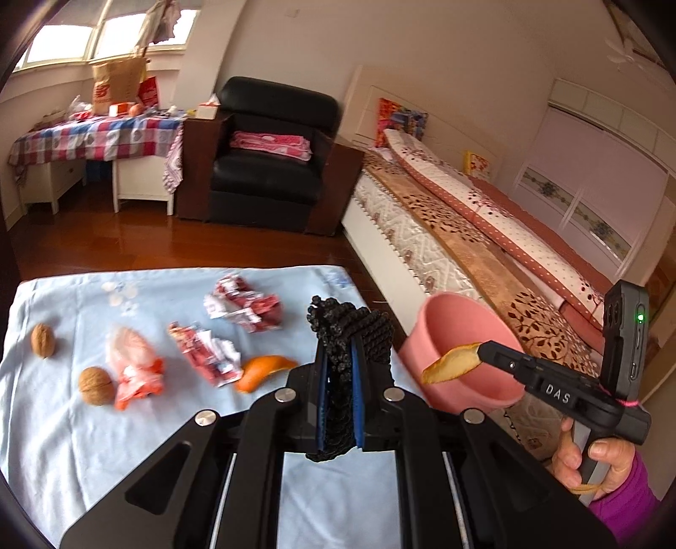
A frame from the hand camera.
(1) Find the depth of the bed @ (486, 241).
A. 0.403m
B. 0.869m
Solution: B. 0.869m
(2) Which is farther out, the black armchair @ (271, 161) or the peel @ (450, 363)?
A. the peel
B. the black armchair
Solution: B. the black armchair
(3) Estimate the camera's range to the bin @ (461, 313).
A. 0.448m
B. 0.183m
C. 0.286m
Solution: A. 0.448m
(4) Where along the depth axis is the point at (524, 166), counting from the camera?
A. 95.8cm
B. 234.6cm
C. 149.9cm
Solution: B. 234.6cm
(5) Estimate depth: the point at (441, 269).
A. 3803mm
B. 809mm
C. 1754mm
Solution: B. 809mm
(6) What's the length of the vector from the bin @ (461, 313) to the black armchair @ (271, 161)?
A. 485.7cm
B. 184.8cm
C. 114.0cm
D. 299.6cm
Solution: C. 114.0cm
